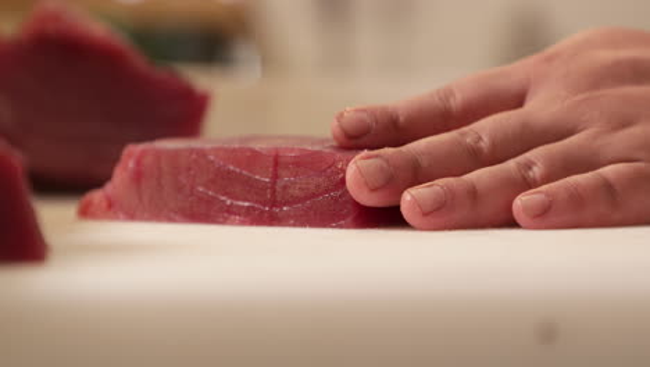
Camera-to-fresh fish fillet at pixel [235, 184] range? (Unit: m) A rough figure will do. 0.46 m.
